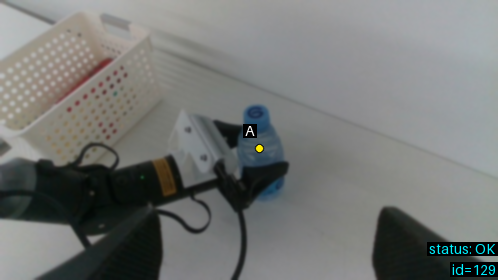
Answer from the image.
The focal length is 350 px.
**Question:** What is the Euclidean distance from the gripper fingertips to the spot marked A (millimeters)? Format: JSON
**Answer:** {"value_mm": 320}

